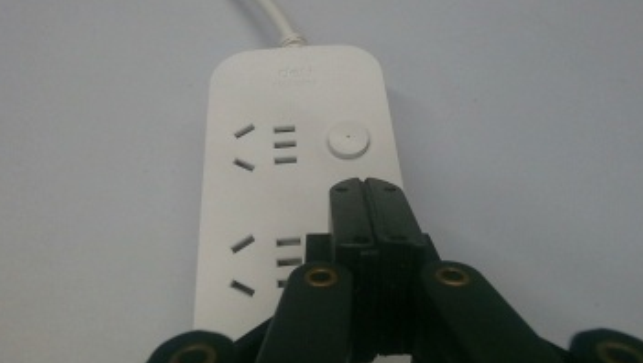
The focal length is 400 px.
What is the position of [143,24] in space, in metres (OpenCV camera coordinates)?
(-0.093, -0.082, 0.208)

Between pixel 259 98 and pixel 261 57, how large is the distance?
0.020 m

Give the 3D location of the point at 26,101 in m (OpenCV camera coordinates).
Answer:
(-0.139, -0.038, 0.186)

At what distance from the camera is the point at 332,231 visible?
0.274ft

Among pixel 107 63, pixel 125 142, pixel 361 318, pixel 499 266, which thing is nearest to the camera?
pixel 361 318

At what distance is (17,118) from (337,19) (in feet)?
0.528

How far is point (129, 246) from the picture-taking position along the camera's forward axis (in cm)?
15.4

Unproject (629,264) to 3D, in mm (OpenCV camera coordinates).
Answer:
(118, 32, 152)

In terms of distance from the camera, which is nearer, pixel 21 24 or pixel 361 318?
pixel 361 318

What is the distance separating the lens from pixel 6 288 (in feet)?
0.482

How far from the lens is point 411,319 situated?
75 millimetres

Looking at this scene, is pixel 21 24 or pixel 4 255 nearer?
pixel 4 255

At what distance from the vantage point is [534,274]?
150 mm

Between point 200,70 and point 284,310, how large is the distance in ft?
0.526

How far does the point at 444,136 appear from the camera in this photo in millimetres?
177

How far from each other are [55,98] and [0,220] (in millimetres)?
62

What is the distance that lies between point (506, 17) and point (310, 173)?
0.153 meters

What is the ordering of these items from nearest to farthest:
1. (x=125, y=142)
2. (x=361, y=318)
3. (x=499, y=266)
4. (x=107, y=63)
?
(x=361, y=318), (x=499, y=266), (x=125, y=142), (x=107, y=63)

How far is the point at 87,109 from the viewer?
0.602ft

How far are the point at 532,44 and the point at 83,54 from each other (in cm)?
22.6

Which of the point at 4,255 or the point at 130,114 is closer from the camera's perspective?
the point at 4,255

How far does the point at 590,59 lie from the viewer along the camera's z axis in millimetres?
198

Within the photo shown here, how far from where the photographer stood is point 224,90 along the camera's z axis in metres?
0.149
